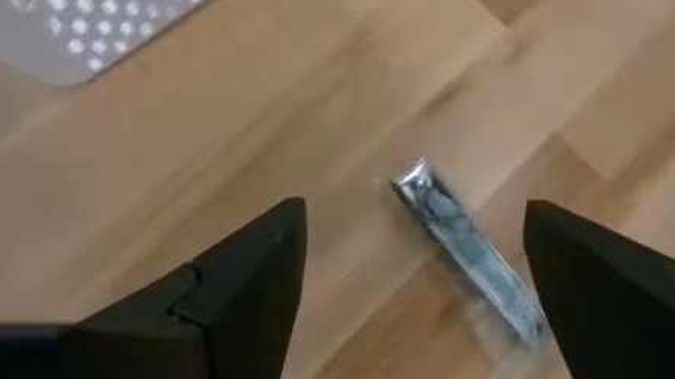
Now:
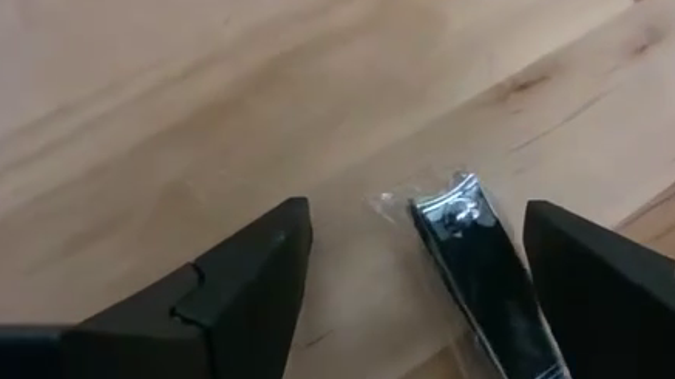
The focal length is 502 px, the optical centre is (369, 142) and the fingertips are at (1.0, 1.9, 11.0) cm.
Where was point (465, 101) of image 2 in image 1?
[413, 113]
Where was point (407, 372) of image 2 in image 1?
[403, 282]
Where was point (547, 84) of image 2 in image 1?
[460, 94]
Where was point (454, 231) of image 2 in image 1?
[419, 193]
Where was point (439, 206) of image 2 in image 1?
[407, 179]
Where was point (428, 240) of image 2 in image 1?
[405, 201]
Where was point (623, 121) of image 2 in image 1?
[511, 105]
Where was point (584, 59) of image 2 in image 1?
[481, 72]
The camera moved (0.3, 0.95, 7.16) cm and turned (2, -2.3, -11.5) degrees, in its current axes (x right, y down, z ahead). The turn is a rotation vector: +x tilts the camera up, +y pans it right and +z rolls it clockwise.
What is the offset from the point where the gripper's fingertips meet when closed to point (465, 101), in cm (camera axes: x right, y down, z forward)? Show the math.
Same point in image 1: (413, 113)
Lens distortion: small
Without the rotation = (413, 113) rotated by (-2, 2.3, 11.5) degrees = (436, 142)
Disparity in y = 142 - 101 = 41 px
Pixels from centre = 142 - 142 = 0 px
Depth = (focal length * move down - pixels from centre * move ahead) / disparity = (502 * 0.95 - 0 * 7.16) / 41 = (476.9 - 0) / 41 = 476.9 / 41 = 11.6 cm
Right of the camera = (x - centre x) * depth / focal length = (465 - 369) * 11.6 / 502 = 2.2 cm
Down from the camera = (y - centre y) * depth / focal length = (101 - 142) * 11.6 / 502 = -0.9 cm
From the fingertips = (right, down, depth) - fingertips = (2.2, -0.9, 11.6) - (1.0, 1.9, 11.0) = (1.2, -2.8, 0.6) cm
If I closed now, would that point be between the fingertips? no
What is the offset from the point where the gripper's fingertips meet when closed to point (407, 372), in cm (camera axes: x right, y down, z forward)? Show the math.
Same point in image 1: (403, 282)
Lens distortion: small
Without the rotation = (403, 282) rotated by (-2, 2.3, 11.5) degrees = (393, 307)
Disparity in y = 307 - 372 = -65 px
Pixels from centre = 307 - 142 = 165 px
Depth = (focal length * move down - pixels from centre * move ahead) / disparity = (502 * 0.95 - 165 * 7.16) / (-65) = (476.9 - 1181.4) / (-65) = -704.5 / (-65) = 10.8 cm
Right of the camera = (x - centre x) * depth / focal length = (407 - 369) * 10.8 / 502 = 0.8 cm
Down from the camera = (y - centre y) * depth / focal length = (372 - 142) * 10.8 / 502 = 4.9 cm
From the fingertips = (right, down, depth) - fingertips = (0.8, 4.9, 10.8) - (1.0, 1.9, 11.0) = (-0.2, 3.0, -0.2) cm
If I closed now, would that point be between the fingertips? no
